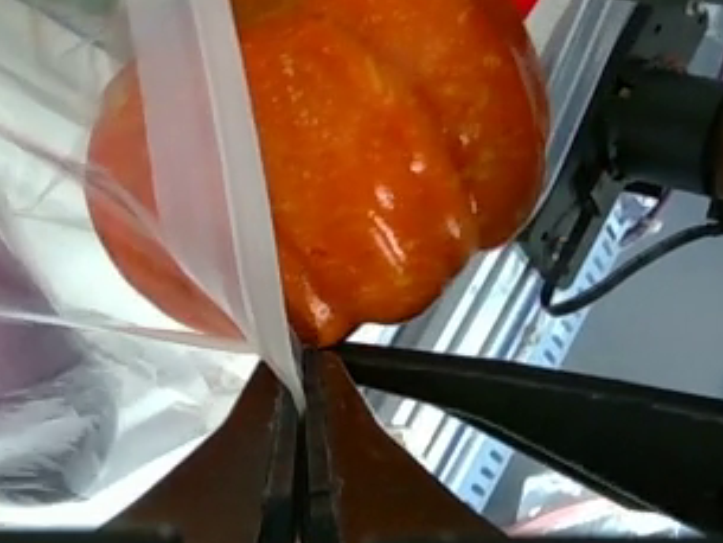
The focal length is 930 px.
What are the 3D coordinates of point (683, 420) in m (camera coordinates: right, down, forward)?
(0.043, 0.020, 0.127)

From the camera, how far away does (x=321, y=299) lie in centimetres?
13.6

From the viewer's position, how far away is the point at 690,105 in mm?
483

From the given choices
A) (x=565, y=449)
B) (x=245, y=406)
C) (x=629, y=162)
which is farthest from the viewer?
(x=629, y=162)

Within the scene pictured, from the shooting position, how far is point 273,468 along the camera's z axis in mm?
94

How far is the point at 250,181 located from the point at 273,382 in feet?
0.092

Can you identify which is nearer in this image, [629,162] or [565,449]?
[565,449]

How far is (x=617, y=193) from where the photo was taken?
536 mm

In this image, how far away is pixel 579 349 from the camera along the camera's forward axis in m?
0.579

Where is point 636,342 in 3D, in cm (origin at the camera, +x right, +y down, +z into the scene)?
(18.7, 4.8, 64.2)

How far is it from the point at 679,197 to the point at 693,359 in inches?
7.03

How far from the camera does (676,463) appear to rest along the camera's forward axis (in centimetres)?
12.7

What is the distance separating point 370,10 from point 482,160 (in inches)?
1.10

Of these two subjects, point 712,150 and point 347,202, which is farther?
point 712,150

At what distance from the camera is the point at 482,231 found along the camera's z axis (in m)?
0.147

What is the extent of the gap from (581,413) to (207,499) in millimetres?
67

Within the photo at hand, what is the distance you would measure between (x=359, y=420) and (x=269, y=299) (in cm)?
2.7

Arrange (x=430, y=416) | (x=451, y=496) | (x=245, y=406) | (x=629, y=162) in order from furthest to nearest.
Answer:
(x=629, y=162) > (x=430, y=416) > (x=245, y=406) > (x=451, y=496)

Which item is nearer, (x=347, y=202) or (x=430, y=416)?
(x=347, y=202)

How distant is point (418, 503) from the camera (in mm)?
86

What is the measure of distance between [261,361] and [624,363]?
54.3 centimetres

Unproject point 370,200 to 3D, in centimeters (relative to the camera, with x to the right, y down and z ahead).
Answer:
(0.1, -1.0, 13.1)

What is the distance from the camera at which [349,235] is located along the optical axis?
0.433ft
